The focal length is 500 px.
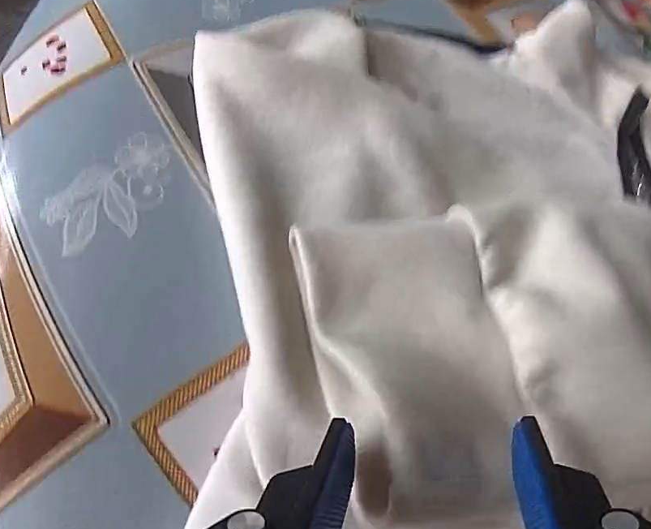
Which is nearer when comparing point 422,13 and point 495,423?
point 495,423

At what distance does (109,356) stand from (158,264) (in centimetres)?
3.7

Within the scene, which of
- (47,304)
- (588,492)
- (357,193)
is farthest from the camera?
(357,193)

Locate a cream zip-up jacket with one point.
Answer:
(399, 182)

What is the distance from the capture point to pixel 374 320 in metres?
0.16

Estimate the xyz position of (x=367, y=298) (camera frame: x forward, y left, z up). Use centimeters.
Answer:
(16.2, -1.4, -1.1)

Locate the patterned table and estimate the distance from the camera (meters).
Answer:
[52,216], 0.169 meters

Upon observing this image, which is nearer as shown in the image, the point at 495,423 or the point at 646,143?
the point at 495,423

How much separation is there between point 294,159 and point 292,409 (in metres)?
0.09

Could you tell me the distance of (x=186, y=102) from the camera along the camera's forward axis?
0.20m

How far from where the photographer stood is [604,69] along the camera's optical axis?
27.8cm

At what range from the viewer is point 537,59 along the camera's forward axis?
0.27 metres

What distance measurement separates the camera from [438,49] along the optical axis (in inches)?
9.82

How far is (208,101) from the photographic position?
19.2 cm

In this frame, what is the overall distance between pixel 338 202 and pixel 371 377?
0.07 m

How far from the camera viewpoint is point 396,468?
137 mm

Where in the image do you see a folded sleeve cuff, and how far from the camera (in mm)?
(423, 442), 141 mm

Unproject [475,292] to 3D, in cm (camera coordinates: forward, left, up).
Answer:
(16.8, -5.2, -1.0)

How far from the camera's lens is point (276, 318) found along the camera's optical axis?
159 mm

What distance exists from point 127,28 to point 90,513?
0.21m
